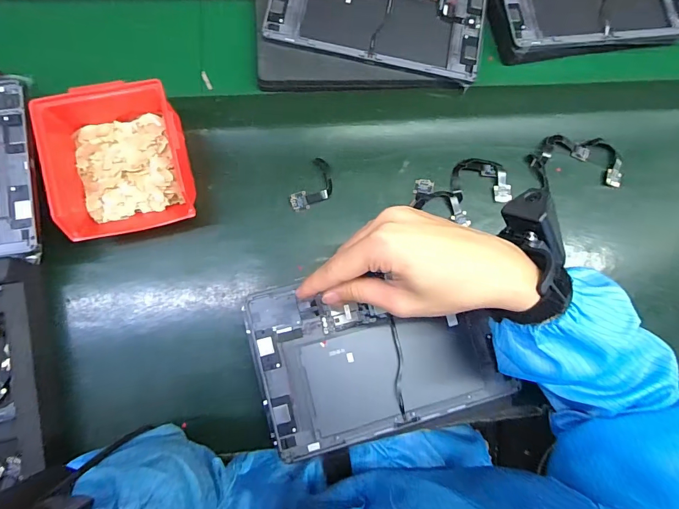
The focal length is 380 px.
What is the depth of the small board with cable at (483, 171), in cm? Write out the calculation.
Edge pixels: (451, 174), (511, 188)
True size ≈ 7.5 cm
Size in pixels = √((511 − 451)² + (188 − 174)²) = 62 px
Depth = focal length × true size / size in pixels = 380 × 7.5 / 62 = 46.0 cm
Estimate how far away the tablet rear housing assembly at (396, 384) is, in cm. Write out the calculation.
Edge pixels: (259, 382), (487, 317)
True size ≈ 24.2 cm
Size in pixels = √((487 − 259)² + (382 − 317)²) = 237 px
Depth = focal length × true size / size in pixels = 380 × 24.2 / 237 = 38.8 cm
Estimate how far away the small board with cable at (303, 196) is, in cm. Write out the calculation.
Edge pixels: (327, 162), (295, 211)
True size ≈ 6.8 cm
Size in pixels = √((327 − 295)² + (211 − 162)²) = 59 px
Depth = focal length × true size / size in pixels = 380 × 6.8 / 59 = 43.8 cm
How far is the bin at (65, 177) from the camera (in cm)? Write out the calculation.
Edge pixels: (97, 84), (128, 233)
True size ≈ 15.8 cm
Size in pixels = √((128 − 97)² + (233 − 84)²) = 152 px
Depth = focal length × true size / size in pixels = 380 × 15.8 / 152 = 39.5 cm
